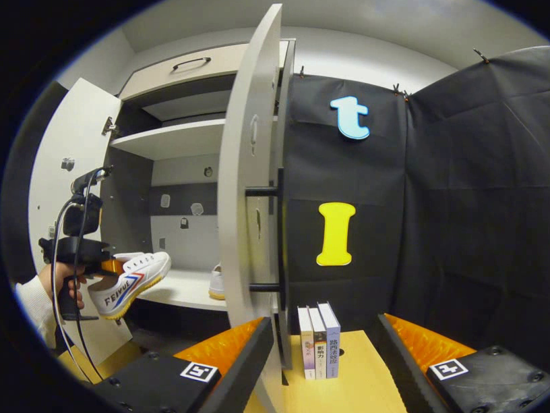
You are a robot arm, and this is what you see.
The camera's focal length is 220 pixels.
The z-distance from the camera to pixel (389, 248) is 92.8 centimetres.
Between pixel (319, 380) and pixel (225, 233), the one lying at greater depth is pixel (319, 380).
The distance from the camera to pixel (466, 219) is 56.8 centimetres.
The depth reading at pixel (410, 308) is 78.4 centimetres.
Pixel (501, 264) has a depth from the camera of 37.8 centimetres.
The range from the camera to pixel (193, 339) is 49.5 centimetres.
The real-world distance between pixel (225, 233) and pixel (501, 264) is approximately 80.2 centimetres.
